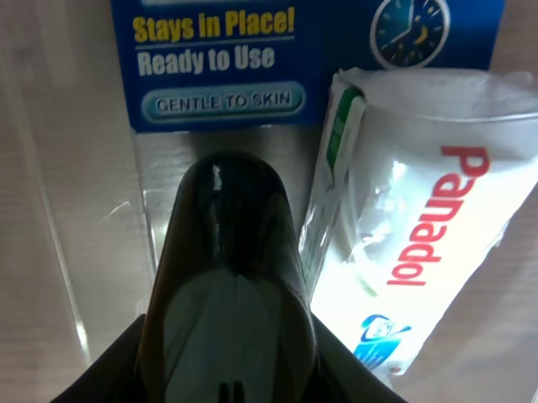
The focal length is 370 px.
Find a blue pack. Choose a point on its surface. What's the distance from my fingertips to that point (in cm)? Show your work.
Where the fingertips would meet: pixel (213, 330), depth ≈ 9.5 cm
Blue pack: pixel (230, 63), depth ≈ 9.8 cm
Forward = object depth − fingertip depth = 9.8 − 9.5 = 0.3 cm
Right of the fingertips ≈ 0.5 cm
Down from the fingertips ≈ -7.1 cm
Straight-line distance = √(forward² + right² + down²) = √(0.3² + 0.5² + (-7.1)²) = 7.1 cm
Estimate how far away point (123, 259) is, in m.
0.16
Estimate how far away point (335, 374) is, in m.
0.06
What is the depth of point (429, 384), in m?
0.19
